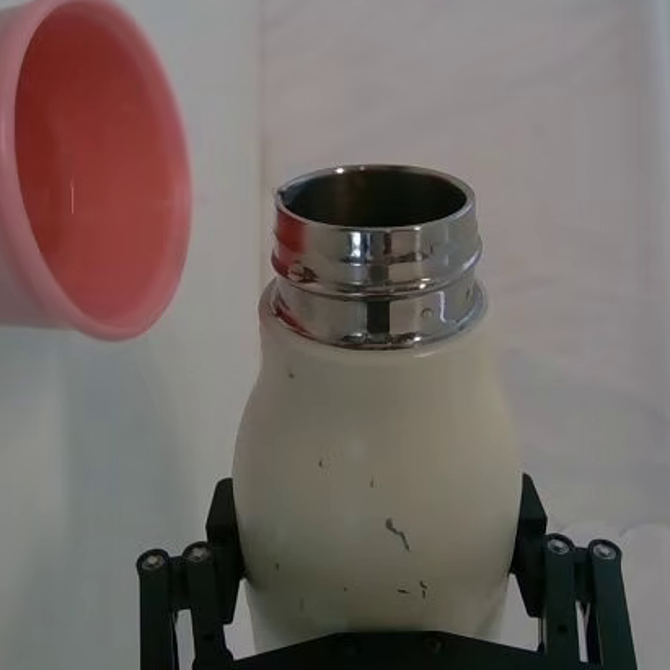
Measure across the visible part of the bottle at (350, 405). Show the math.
True size: about 5.6 cm
Endpoints: (244, 412), (503, 397)
Apparent size = sqrt((503 - 244)^2 + (412 - 397)^2) = 259 px
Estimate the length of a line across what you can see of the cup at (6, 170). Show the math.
True size: about 5.2 cm
Endpoints: (6, 10), (6, 323)
Apparent size = 323 - 10 = 313 px
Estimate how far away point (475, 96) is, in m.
0.453
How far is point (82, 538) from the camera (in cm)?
24.7
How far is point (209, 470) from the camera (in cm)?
37.4
